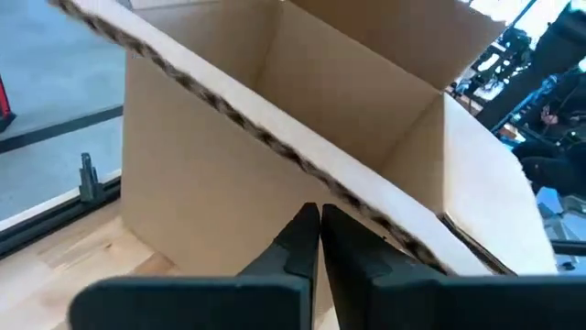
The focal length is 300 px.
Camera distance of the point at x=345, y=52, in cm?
36.2cm
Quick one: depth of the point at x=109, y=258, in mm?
358mm
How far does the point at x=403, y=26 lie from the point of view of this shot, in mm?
325mm
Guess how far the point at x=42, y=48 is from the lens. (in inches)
71.0in
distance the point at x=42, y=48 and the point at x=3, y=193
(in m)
1.100m
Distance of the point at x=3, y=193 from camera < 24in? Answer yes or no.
no
